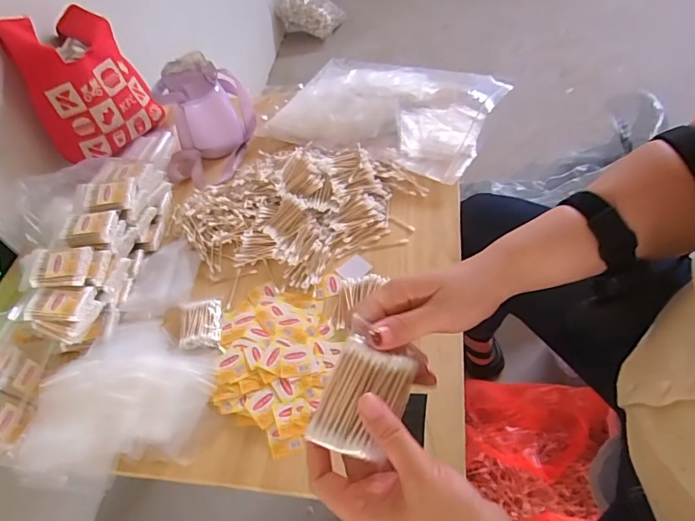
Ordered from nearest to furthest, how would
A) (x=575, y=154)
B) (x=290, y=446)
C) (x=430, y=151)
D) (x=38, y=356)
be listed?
(x=290, y=446)
(x=38, y=356)
(x=430, y=151)
(x=575, y=154)

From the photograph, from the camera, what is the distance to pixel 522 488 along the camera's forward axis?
79.0cm

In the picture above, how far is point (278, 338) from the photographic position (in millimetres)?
624

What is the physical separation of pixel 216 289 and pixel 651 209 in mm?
563

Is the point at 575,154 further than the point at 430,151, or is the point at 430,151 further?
the point at 575,154

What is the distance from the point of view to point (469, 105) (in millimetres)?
811

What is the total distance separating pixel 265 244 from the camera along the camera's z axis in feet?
2.398

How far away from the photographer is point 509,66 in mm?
1854

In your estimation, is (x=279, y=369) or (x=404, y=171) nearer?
(x=279, y=369)

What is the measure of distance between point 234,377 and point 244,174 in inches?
14.31

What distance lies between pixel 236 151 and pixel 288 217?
0.270 metres

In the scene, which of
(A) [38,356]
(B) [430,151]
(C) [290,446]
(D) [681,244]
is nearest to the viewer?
(D) [681,244]

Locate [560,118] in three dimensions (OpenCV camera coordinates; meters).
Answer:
(0.803, -0.536, 1.794)

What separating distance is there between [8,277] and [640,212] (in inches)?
36.72

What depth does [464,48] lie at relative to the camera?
1943mm

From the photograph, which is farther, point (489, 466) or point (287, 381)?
point (489, 466)

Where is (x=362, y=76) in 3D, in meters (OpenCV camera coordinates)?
(0.028, -0.356, 0.911)

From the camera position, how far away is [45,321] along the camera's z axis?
61.2 cm

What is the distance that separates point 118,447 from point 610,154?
139.5cm

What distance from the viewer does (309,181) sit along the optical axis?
2.441 ft

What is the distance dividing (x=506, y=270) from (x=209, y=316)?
0.440 m

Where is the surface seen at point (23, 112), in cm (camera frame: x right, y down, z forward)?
(-61.9, -28.3, 89.3)

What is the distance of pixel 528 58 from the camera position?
6.059 ft
